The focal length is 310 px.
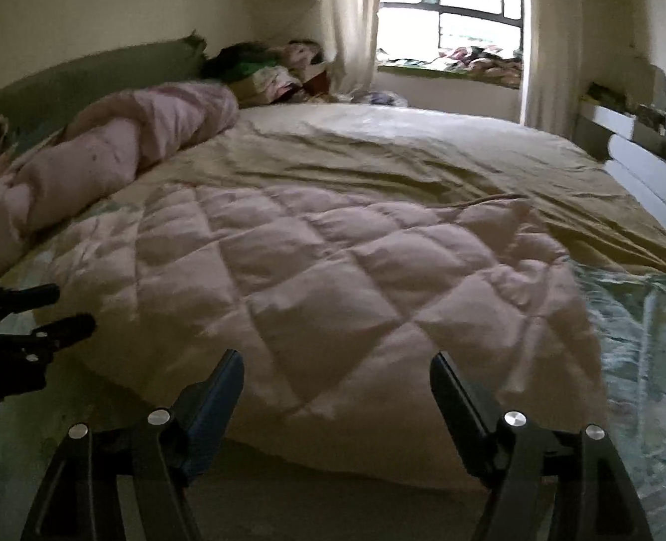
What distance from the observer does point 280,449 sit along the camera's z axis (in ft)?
0.458

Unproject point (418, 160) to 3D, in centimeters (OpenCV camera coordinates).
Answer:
(18.7, -24.2, 62.4)

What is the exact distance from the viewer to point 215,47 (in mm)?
1761

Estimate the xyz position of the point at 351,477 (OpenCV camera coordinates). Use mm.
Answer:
(10, 118, 145)

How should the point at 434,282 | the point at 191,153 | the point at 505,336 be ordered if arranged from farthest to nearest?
the point at 191,153, the point at 434,282, the point at 505,336

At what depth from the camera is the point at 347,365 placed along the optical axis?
0.153 meters

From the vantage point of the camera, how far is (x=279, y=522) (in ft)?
0.410

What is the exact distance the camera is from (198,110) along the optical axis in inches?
35.06

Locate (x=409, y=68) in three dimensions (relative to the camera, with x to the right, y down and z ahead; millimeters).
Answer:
(617, -1658, 2048)

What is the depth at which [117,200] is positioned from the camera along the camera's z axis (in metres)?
0.615

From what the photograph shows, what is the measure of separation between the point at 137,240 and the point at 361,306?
0.735ft

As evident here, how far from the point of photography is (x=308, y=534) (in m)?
0.119

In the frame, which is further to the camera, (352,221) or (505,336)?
(352,221)

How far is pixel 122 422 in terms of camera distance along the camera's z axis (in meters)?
0.175

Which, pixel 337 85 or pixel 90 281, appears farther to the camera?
pixel 337 85

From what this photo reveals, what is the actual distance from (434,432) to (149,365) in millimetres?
169

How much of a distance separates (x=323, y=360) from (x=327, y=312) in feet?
0.094

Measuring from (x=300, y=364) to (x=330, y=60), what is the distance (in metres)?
2.505

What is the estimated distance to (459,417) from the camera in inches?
3.10

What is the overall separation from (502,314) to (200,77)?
2104mm

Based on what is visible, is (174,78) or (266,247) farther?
(174,78)

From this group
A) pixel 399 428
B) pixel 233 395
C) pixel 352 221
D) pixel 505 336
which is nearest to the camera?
pixel 233 395

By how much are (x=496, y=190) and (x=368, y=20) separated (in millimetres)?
2139
